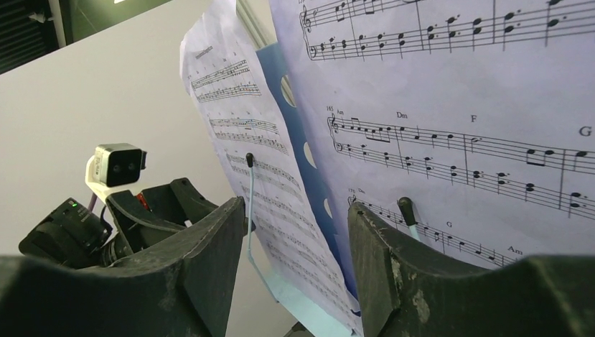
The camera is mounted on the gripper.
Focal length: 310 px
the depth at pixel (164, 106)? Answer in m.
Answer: 0.729 m
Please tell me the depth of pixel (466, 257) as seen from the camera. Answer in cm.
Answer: 13.6 cm
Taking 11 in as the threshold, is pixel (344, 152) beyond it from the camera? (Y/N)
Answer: N
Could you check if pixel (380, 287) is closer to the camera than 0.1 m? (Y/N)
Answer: Y
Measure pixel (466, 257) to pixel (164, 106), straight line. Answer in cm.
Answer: 73.1 cm
